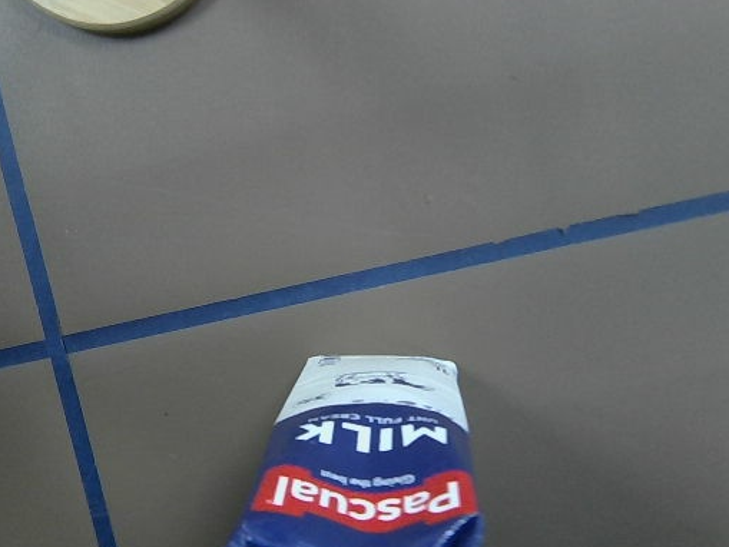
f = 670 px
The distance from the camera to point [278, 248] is 33.6 cm.
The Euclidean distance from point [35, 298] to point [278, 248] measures 13.2 cm.
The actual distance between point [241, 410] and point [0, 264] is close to 14.8 cm.
